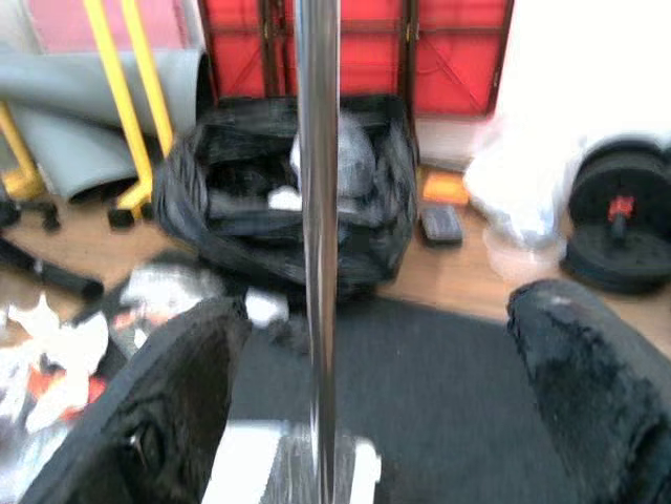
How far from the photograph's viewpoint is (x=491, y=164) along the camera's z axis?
1.095 m

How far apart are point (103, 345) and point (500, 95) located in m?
1.139

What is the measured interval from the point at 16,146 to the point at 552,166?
60.55 inches

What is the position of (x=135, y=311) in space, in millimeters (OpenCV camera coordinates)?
(-393, 126, 839)

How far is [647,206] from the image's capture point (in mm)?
924

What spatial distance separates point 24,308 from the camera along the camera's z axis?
903 mm

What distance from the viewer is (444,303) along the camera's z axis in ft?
2.813

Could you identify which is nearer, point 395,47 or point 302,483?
point 302,483

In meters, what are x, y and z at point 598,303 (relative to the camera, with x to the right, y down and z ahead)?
(0.049, 0.011, 0.079)

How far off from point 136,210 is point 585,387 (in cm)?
126.2

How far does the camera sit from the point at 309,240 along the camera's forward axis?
0.194m

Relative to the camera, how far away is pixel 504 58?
1088mm

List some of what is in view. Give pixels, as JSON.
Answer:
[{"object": "pole", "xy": [317, 209]}]

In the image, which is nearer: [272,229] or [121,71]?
[272,229]

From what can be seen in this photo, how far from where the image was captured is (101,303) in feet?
2.934

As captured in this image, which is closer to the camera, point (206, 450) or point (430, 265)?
point (206, 450)

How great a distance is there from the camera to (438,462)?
58.5cm

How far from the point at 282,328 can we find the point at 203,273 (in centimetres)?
26.4
